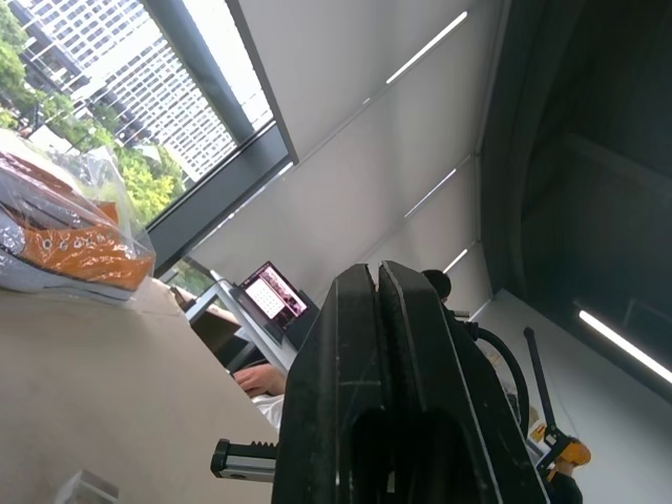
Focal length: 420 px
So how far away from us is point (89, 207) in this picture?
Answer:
385 mm
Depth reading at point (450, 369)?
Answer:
61 mm
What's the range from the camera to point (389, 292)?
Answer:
78 mm
